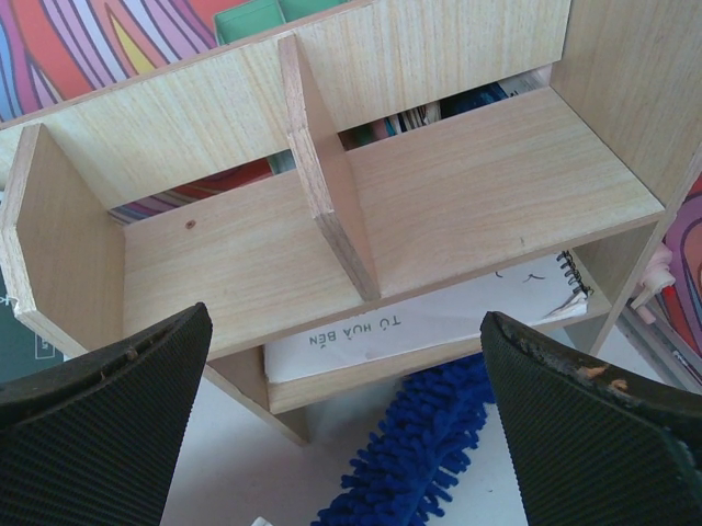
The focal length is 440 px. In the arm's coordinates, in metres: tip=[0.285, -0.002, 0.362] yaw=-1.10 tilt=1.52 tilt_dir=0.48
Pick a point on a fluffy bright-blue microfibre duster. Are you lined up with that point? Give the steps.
Fluffy bright-blue microfibre duster: at (428, 449)
Spot straight below the gripper: (423, 477)
Error right in the image ≈ 0.006 m
Error up in the image ≈ 0.022 m
Image right, in the arm's axes = (cos(yaw), sin(yaw)) = (cos(-1.10), sin(-1.10)) = (0.454, -0.891)
Image up, in the arm's axes = (-sin(yaw), cos(yaw)) = (0.891, 0.454)
Move = error right · image right + error up · image up = 0.006 · (0.454, -0.891) + 0.022 · (0.891, 0.454) = (0.022, 0.005) m
Goal = tip + move = (0.285, -0.002) + (0.022, 0.005) = (0.307, 0.003) m
Length of the move = √(0.022² + 0.005²) = 0.023 m
Lined up (within 0.02 m)? 0.023 ≥ 0.02, so no
